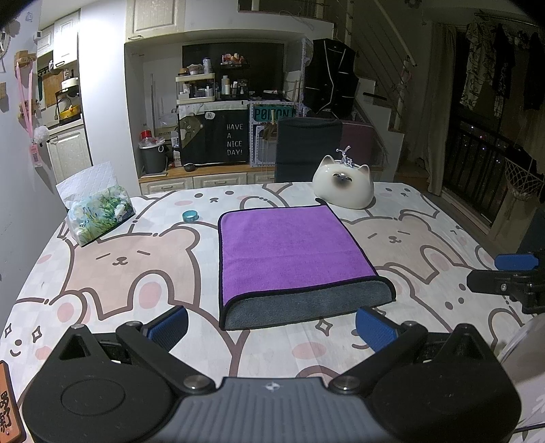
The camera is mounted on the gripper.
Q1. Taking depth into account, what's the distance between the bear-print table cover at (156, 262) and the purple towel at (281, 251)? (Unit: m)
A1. About 0.252 m

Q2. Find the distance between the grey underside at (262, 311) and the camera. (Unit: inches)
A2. About 14.4 in

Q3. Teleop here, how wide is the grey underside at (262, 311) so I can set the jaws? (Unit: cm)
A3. About 4.4 cm

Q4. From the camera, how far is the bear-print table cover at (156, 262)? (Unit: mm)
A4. About 470 mm

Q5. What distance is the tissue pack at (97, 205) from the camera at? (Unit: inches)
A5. About 20.2 in

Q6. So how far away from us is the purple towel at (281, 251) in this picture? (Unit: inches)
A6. About 20.0 in

